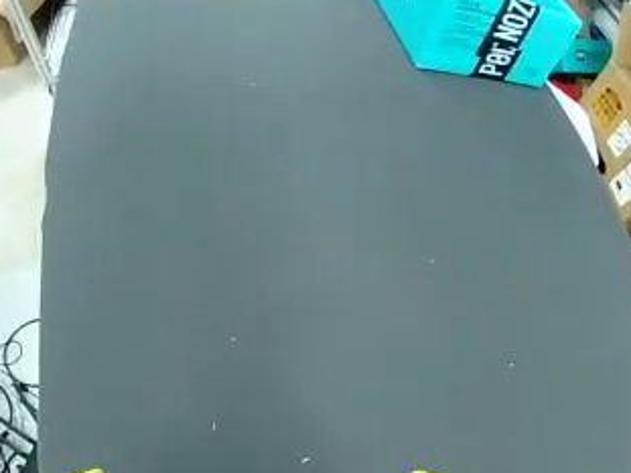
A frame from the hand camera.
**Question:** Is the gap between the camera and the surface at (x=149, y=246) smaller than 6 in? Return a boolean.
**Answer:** false

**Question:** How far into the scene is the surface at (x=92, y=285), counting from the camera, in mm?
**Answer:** 332 mm

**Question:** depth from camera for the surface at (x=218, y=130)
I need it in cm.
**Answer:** 42.8 cm

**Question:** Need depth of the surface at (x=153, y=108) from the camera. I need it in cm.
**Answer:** 43.5 cm

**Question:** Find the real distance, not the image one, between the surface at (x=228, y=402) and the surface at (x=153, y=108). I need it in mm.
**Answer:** 322 mm

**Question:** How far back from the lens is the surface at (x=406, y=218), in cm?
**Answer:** 40.9 cm

